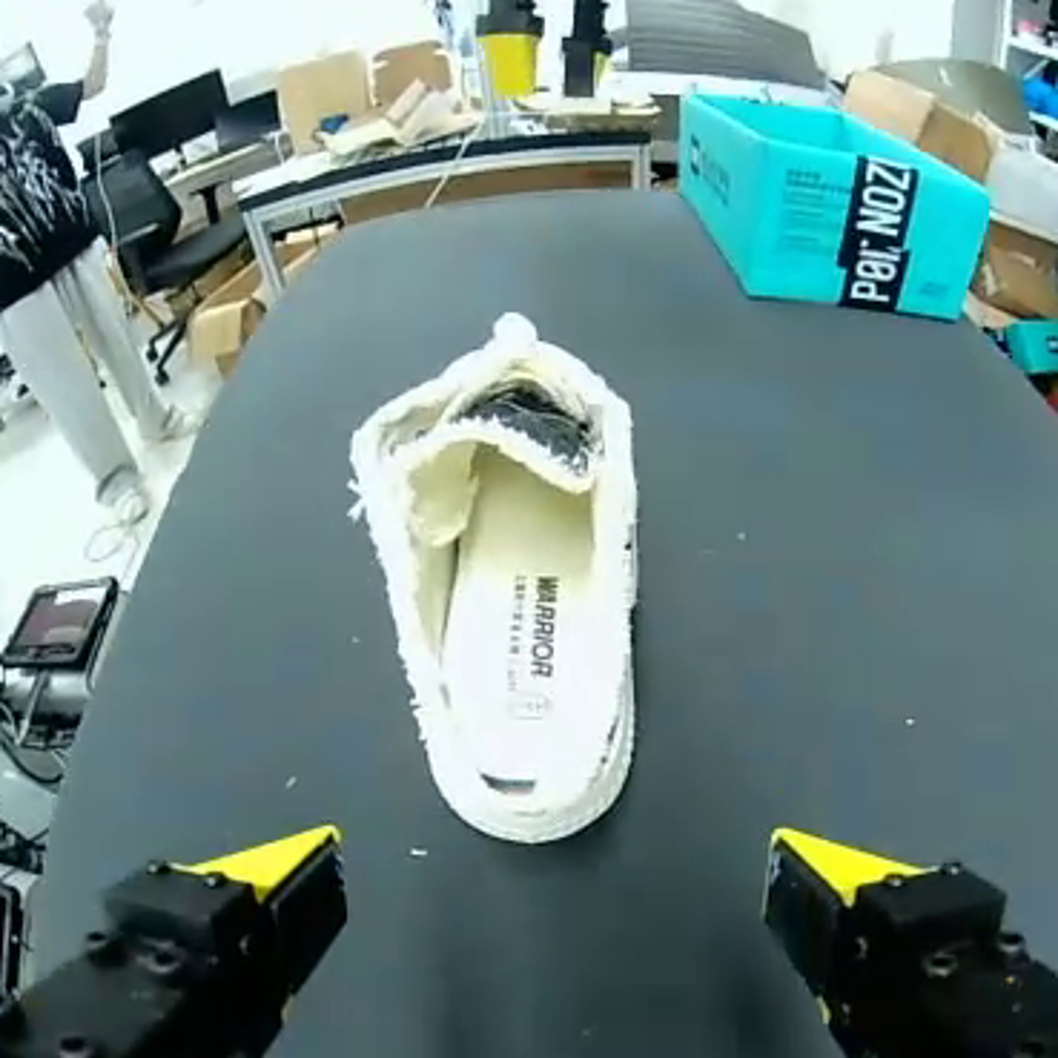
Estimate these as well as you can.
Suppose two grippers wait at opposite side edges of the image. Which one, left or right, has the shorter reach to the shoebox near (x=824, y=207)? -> right
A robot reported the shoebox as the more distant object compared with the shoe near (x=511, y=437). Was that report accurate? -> yes
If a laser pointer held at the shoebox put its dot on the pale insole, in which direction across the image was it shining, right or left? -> left
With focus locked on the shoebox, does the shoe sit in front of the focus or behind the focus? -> in front of the focus
